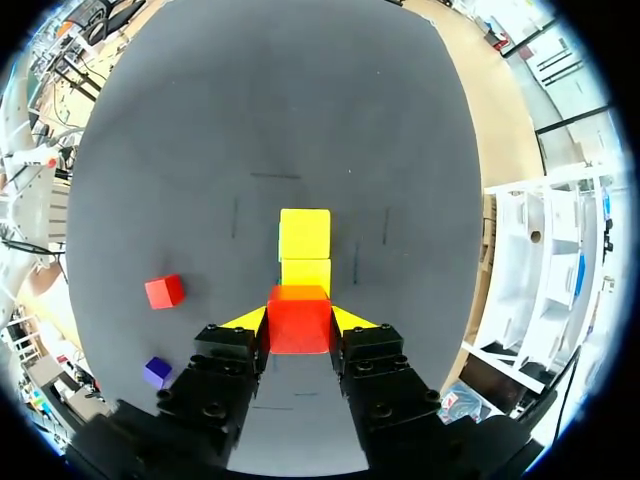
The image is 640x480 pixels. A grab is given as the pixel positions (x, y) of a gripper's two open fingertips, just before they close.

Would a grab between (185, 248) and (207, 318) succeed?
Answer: No

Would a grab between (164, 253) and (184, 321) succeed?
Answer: Yes

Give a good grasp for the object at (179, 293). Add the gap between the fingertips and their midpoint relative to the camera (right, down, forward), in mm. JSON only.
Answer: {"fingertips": [[162, 263], [177, 313]], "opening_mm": 59, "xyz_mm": [-152, 62, 193]}

